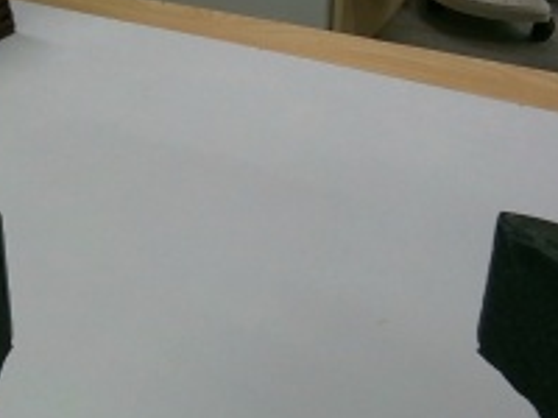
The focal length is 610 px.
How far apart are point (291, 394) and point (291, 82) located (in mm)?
266

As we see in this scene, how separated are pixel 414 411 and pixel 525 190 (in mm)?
162

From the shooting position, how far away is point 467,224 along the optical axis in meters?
0.337

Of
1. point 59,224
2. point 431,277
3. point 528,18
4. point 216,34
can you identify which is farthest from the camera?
point 528,18

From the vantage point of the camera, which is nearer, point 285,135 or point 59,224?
point 59,224

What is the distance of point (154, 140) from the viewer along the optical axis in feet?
1.315

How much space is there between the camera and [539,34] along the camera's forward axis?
1.827m

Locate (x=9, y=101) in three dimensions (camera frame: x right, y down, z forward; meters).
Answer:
(-0.207, -0.083, 0.443)

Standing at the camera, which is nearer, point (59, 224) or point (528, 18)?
point (59, 224)

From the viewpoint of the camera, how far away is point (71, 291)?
0.297m

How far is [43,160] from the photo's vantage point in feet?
1.262

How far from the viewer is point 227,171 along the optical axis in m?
0.373

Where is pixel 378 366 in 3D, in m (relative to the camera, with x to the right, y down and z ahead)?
(0.041, 0.067, 0.267)

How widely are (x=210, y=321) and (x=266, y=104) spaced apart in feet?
0.649

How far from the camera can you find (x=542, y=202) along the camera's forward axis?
350 millimetres

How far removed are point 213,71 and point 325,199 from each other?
0.178m

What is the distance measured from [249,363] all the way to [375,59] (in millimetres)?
332

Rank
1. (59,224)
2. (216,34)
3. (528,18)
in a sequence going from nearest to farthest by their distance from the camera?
(59,224) → (216,34) → (528,18)

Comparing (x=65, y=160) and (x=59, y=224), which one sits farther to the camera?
(x=65, y=160)

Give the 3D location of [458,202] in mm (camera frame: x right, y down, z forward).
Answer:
(97, -4, 351)

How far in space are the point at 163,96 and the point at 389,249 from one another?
21.6cm

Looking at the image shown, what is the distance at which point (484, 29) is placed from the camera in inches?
74.65

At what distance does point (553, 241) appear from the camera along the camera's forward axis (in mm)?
94
